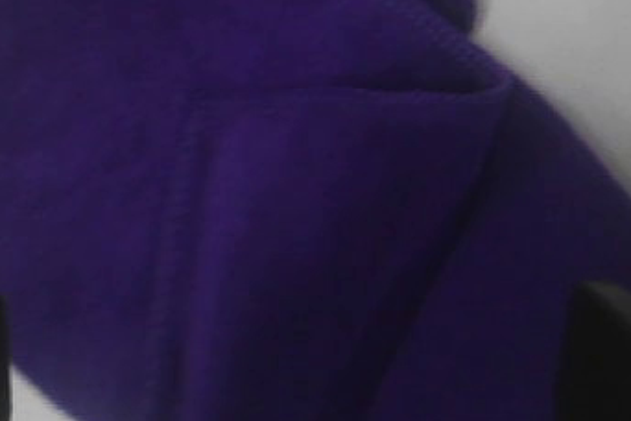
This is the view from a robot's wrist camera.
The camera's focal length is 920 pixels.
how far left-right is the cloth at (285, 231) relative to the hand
right 0.3 cm
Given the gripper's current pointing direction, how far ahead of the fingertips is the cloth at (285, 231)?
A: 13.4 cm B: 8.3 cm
B
